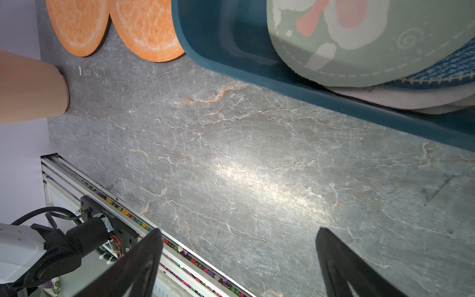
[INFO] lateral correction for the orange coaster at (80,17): left
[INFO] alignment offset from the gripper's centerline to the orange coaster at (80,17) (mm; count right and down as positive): [-284, -146]
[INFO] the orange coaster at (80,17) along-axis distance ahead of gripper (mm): 294
